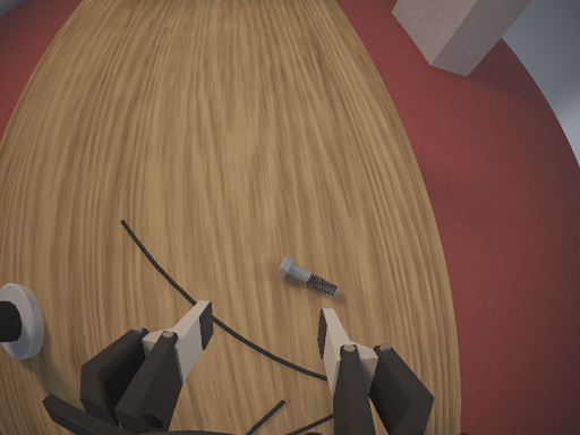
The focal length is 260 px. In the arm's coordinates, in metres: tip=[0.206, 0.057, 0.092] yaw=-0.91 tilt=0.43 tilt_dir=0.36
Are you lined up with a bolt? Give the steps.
Bolt: at (305, 275)
Going straight down, the gripper lands at: (258, 312)
Error right in the image ≈ 0.041 m
Error up in the image ≈ 0.036 m
Image right, in the arm's axes = (cos(yaw), sin(yaw)) = (cos(-0.91), sin(-0.91)) = (0.614, -0.790)
Image up, in the arm's axes = (-sin(yaw), cos(yaw)) = (0.790, 0.614)
Move = error right × image right + error up × image up = 0.041 × (0.614, -0.790) + 0.036 × (0.790, 0.614) = (0.054, -0.010) m
Target = tip + move = (0.206, 0.057) + (0.054, -0.010) = (0.260, 0.047) m
Distance to move = √(0.054² + (-0.010)²) = 0.055 m
Lined up (within 0.02 m)? 0.055 ≥ 0.02, so no
